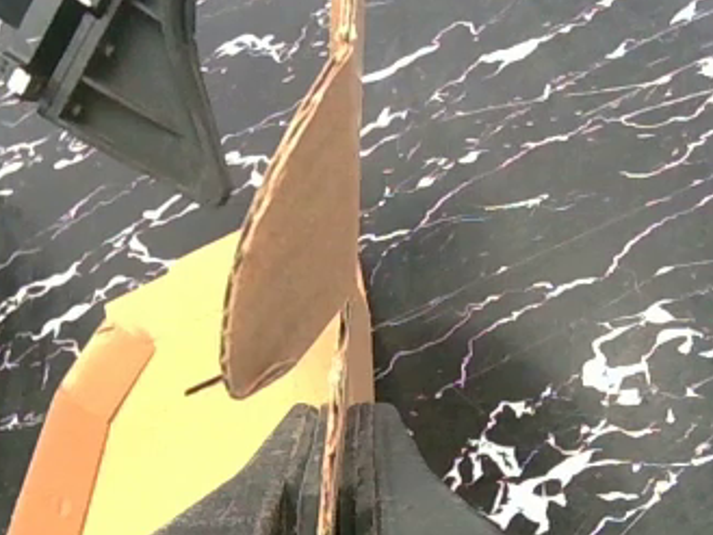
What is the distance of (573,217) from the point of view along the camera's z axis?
0.34m

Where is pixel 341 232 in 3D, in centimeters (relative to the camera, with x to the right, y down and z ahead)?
(-0.3, -0.6, 14.8)

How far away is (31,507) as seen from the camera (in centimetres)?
33.1

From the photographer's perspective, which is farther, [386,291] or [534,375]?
[386,291]

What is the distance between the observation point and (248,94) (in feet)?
1.64

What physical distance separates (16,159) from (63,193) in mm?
77

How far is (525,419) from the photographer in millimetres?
295

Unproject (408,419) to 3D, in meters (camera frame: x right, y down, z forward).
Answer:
(0.019, 0.057, 0.316)

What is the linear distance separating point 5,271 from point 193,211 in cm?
12.8

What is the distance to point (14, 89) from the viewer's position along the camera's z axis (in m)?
0.36

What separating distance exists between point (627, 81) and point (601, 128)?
3.0 cm

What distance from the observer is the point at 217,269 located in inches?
15.88

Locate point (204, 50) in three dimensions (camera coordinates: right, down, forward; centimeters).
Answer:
(-9.6, -13.7, 55.4)

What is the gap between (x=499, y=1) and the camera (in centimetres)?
45.2

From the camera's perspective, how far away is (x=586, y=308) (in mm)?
312

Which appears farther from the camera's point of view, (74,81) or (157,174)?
(157,174)

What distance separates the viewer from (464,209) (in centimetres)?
37.0

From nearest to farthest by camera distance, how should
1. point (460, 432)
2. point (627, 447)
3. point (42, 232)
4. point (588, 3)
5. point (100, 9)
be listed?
point (627, 447), point (460, 432), point (100, 9), point (588, 3), point (42, 232)

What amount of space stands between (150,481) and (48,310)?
153mm

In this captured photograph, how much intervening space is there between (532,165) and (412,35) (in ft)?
0.44

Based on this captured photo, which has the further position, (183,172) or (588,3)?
(588,3)

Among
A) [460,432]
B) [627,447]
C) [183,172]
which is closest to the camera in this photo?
[627,447]
